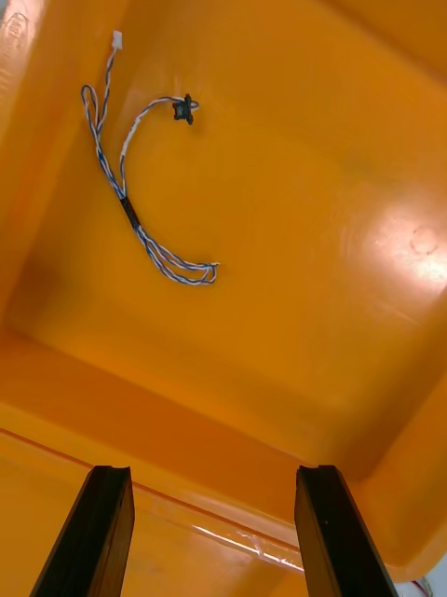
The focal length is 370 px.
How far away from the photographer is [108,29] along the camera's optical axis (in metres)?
0.201

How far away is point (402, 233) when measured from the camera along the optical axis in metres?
0.239

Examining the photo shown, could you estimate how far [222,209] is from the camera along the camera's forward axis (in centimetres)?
23.2

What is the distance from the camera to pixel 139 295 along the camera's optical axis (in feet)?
0.808

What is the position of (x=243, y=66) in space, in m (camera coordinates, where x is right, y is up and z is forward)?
(0.016, 0.134, 0.211)

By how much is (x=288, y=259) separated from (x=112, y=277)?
11.6 centimetres

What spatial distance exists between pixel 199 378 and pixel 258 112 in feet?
0.584

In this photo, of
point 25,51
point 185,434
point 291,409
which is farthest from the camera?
point 291,409

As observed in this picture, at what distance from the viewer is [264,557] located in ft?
0.744

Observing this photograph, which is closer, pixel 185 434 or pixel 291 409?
pixel 185 434

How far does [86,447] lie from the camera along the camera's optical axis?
0.204 metres

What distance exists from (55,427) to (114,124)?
0.177 m

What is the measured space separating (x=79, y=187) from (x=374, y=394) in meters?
0.251

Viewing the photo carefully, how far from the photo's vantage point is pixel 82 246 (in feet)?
0.777

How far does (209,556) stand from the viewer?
12.28 inches

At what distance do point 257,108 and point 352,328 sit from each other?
157mm

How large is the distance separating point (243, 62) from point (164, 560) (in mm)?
379

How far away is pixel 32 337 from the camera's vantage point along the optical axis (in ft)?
0.829

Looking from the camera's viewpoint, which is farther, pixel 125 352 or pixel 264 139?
pixel 125 352

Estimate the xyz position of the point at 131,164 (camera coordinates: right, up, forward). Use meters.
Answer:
(-0.051, 0.081, 0.223)

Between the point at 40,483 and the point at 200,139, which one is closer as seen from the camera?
the point at 200,139

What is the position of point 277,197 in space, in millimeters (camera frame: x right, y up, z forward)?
(39, 63, 231)

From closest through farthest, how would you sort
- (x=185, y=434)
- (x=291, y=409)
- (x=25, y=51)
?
(x=25, y=51) < (x=185, y=434) < (x=291, y=409)
